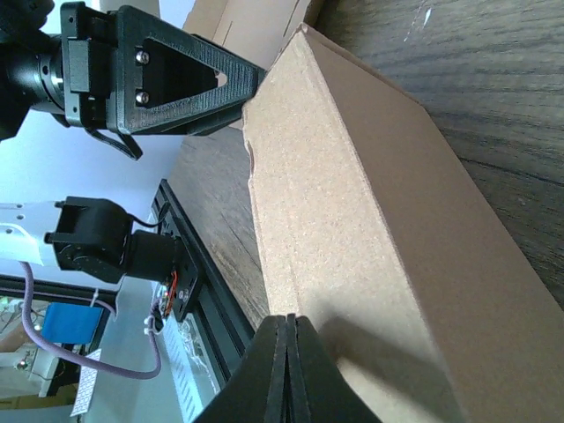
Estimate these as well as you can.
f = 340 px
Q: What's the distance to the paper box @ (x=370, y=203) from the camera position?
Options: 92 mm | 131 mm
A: 92 mm
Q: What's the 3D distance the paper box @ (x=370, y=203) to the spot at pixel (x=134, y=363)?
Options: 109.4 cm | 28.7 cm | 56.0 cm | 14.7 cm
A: 56.0 cm
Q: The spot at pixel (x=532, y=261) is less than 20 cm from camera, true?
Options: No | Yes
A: Yes
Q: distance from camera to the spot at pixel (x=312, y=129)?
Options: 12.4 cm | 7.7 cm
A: 12.4 cm
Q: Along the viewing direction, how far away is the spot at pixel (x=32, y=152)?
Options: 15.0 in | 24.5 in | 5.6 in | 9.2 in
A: 24.5 in
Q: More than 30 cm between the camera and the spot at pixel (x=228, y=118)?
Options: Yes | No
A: No
